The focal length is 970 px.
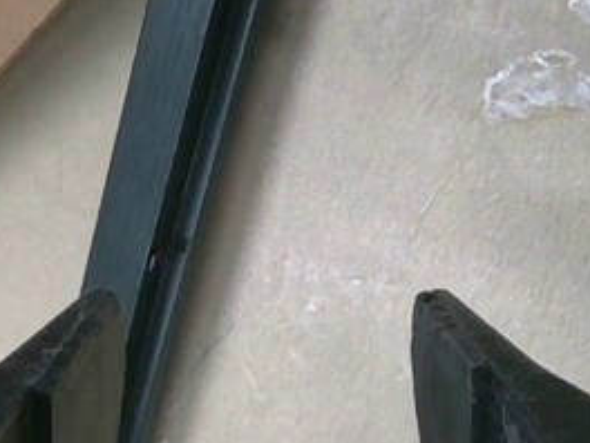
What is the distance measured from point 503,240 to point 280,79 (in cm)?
6.5

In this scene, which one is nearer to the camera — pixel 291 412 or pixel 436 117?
pixel 436 117

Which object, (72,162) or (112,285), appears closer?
(112,285)

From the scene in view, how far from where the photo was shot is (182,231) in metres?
0.237

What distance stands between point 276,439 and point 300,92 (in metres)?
0.093

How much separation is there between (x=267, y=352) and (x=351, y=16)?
0.089 m

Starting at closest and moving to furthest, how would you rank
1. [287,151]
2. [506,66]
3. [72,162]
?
[506,66]
[287,151]
[72,162]

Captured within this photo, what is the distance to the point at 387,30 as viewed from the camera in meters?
0.217

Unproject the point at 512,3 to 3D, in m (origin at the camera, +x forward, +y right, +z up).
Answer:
(0.202, 0.045, 0.045)

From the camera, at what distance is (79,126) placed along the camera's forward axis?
27.0 centimetres

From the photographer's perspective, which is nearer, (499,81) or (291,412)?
(499,81)

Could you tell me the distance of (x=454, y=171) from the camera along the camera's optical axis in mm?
217

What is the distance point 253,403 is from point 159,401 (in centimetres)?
3.0

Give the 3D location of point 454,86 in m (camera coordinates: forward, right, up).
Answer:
(0.212, 0.035, 0.030)

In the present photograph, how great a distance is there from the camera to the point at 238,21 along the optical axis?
21.5cm

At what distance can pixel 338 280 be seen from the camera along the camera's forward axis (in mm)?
238

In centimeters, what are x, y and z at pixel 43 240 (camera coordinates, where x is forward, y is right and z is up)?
(28.8, -7.5, -0.6)

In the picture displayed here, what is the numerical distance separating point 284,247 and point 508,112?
0.220 feet

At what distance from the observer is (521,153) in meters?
0.208

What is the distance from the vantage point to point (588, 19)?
0.640 ft

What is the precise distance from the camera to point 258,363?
25.7 centimetres

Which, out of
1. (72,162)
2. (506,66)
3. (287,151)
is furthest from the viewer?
(72,162)

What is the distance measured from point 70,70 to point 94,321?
0.155 m
